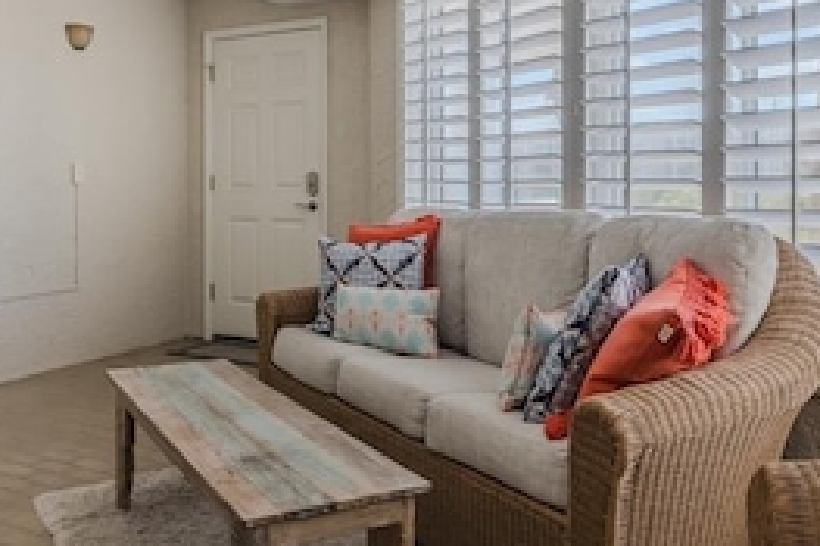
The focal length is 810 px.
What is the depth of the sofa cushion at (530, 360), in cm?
224.8
